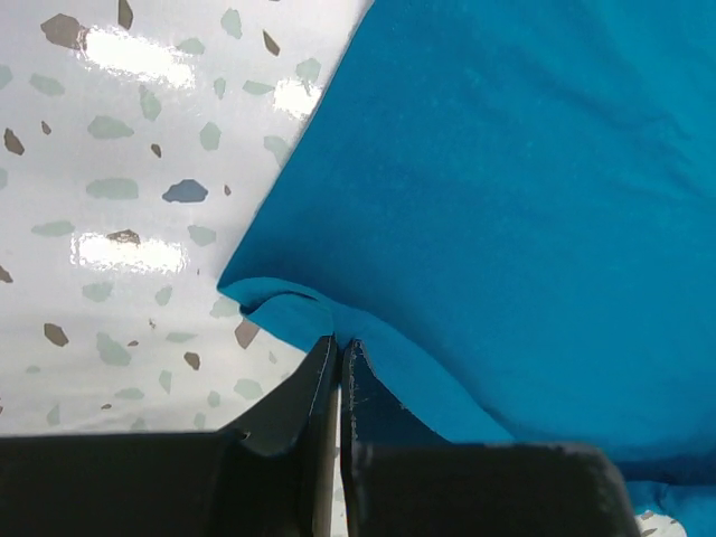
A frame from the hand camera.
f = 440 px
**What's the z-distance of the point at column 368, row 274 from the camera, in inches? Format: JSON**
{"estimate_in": 9.7}

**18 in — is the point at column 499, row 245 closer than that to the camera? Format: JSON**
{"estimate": true}

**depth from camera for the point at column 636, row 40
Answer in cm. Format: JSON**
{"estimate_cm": 23.4}

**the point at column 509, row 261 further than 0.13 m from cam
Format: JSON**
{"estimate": true}

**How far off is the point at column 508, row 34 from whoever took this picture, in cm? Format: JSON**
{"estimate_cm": 21.5}

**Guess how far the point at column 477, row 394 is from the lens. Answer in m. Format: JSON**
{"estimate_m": 0.303}

